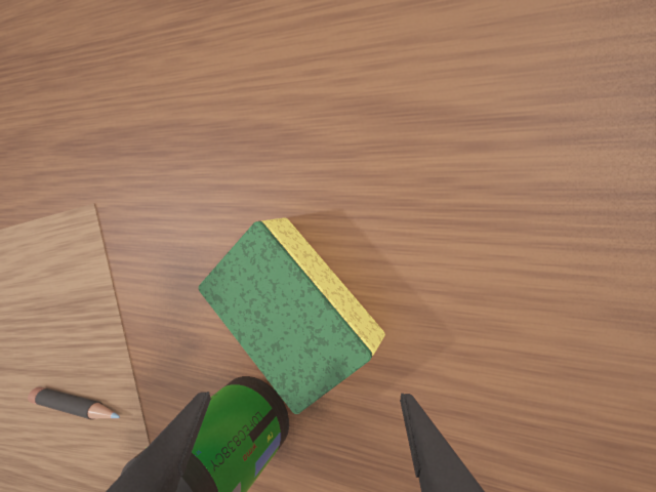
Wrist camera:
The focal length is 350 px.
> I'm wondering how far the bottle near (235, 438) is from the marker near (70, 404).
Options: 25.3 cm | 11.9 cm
25.3 cm
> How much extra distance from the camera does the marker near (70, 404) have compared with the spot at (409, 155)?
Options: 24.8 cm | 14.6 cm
14.6 cm
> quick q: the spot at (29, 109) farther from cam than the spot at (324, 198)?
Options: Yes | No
Yes
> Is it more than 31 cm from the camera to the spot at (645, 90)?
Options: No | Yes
No
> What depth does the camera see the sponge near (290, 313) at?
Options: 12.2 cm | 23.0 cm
23.0 cm
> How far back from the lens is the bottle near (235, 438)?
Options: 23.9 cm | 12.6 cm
23.9 cm
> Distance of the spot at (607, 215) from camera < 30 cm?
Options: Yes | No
Yes
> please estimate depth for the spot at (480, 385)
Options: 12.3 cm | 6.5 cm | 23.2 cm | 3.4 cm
23.2 cm
